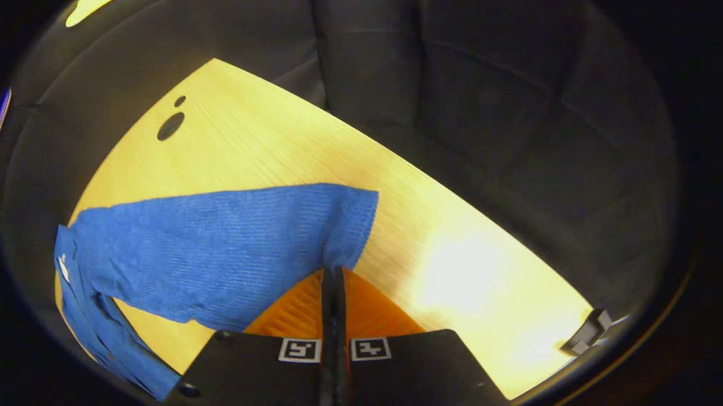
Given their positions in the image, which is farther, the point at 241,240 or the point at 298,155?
the point at 298,155

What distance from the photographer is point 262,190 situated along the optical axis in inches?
6.62

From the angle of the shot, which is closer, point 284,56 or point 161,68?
point 161,68

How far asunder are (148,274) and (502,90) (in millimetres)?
607

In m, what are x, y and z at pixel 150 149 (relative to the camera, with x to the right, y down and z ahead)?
(-0.286, -0.078, 0.209)

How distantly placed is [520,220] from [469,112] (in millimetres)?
335

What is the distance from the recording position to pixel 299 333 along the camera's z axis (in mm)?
77

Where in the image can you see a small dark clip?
[583, 335]

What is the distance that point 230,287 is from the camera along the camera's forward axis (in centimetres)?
14.0

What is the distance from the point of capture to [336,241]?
0.15m

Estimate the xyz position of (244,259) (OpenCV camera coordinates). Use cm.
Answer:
(-8.4, 4.9, 15.0)

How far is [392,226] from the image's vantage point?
15.5cm

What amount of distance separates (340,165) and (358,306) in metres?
0.12

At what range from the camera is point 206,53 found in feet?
0.85

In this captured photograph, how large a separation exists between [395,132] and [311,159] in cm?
47.1

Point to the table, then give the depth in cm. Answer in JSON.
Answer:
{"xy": [445, 260], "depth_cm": 14.4}

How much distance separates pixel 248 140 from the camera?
190 millimetres

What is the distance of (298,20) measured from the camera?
13.03 inches

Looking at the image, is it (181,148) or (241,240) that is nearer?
(241,240)
